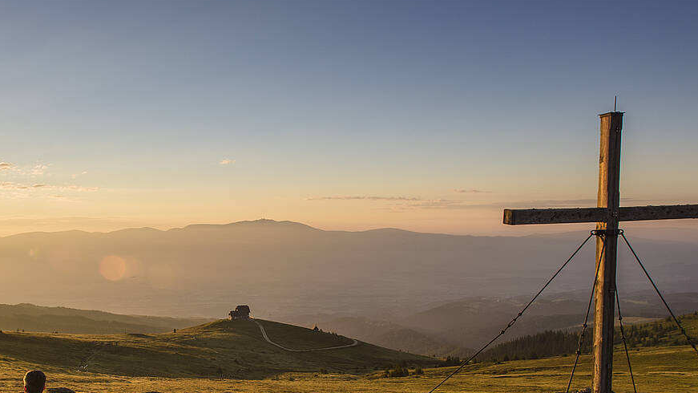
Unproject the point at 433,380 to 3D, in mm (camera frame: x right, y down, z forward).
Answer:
(7163, 17199, 52854)

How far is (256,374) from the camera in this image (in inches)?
2590

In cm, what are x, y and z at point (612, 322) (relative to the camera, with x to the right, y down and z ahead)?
(665, 355, 1653)

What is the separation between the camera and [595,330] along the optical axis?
17259 mm

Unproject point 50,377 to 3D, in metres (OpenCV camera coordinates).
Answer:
(-25.09, 15.19, 42.19)

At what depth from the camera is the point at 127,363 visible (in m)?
60.9

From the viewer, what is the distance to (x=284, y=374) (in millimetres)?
65978

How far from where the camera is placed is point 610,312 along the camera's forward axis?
16.7m

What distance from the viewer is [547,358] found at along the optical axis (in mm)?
78331

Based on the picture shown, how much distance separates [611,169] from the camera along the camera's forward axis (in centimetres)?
1757

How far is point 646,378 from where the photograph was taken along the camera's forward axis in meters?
51.9

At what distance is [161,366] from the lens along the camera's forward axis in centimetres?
6225
